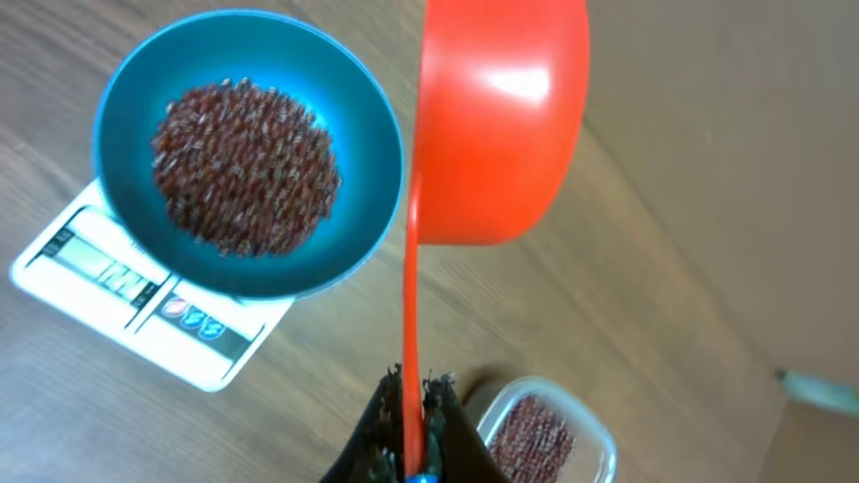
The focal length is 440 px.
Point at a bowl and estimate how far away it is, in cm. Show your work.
Location: (222, 44)
Opposite edges: (178, 272), (322, 32)
Size in the image = √((322 − 178)² + (272 − 32)²) = 280 px
Actual size ≈ 16.1 cm
Distance from the camera = focal length × actual size ÷ size in the image = 440 × 16.1 ÷ 280 = 25.3 cm
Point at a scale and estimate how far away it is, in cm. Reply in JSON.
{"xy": [197, 329], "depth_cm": 30.6}
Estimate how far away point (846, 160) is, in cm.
36.1
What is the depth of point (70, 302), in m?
0.28
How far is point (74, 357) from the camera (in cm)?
29.0
